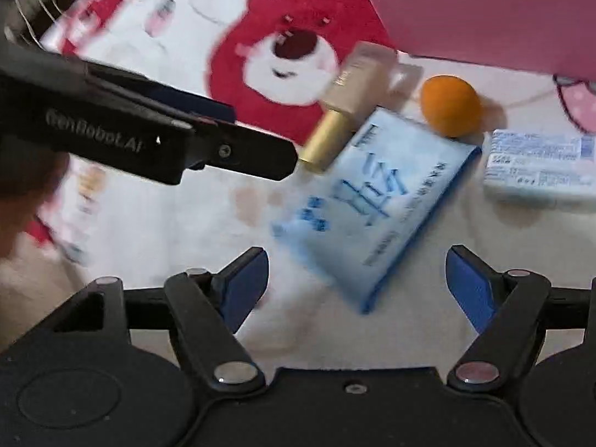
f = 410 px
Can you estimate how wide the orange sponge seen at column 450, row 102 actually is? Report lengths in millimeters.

approx. 41 mm

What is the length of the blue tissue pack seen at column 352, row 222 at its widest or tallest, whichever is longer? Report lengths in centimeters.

approx. 11.9 cm

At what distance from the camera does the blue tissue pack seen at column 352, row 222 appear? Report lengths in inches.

approx. 9.9 in

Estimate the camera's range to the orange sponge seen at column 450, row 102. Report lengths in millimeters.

approx. 255 mm

